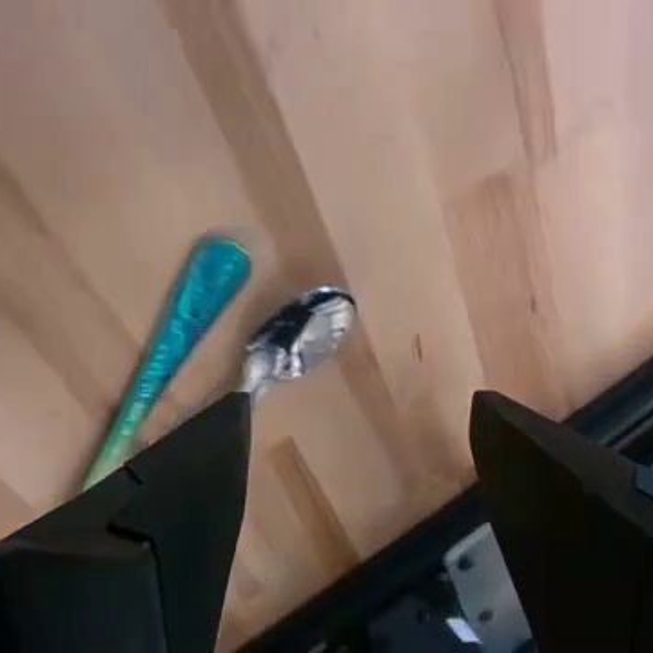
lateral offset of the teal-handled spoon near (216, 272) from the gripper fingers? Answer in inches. Left by 1.7 in
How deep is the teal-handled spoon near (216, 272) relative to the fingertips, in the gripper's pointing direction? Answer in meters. 0.086 m
